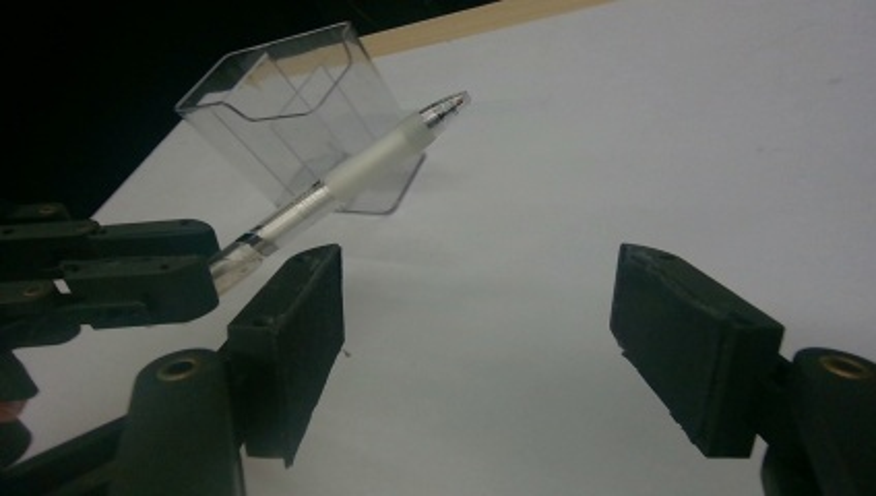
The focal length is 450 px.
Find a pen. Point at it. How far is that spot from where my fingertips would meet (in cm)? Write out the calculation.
Where the fingertips would meet: pixel (472, 273), depth ≈ 11.2 cm
Pen: pixel (236, 263), depth ≈ 16.1 cm
Forward = object depth − fingertip depth = 16.1 − 11.2 = 4.9 cm
Right of the fingertips ≈ -8.1 cm
Down from the fingertips ≈ -0.1 cm
Straight-line distance = √(forward² + right² + down²) = √(4.9² + (-8.1)² + (-0.1)²) = 9.5 cm
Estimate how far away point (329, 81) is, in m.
0.290
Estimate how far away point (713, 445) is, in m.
0.070
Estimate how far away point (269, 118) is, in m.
0.252
